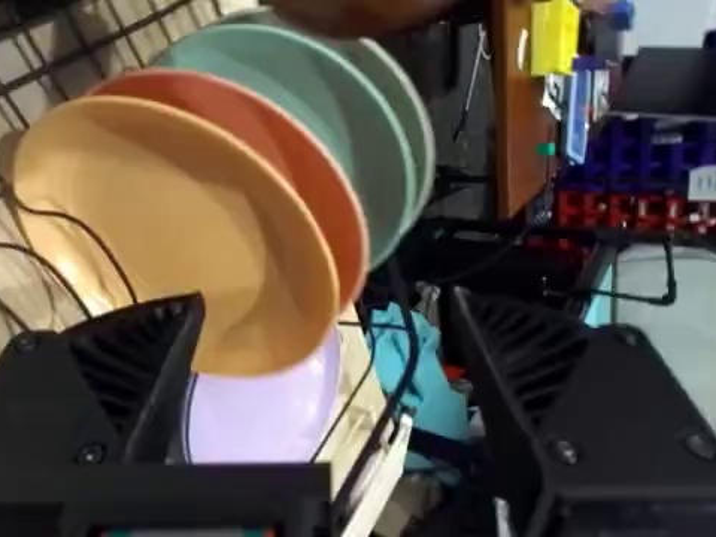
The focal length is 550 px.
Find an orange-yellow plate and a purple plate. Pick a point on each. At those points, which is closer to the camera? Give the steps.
Orange-yellow plate: pixel (205, 224), depth ≈ 26.9 cm
Purple plate: pixel (254, 416), depth ≈ 42.3 cm
Depths: 26.9 < 42.3
Closer to the camera: orange-yellow plate
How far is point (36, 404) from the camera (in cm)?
13.5
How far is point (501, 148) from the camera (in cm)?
129.6
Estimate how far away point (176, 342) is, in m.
0.168
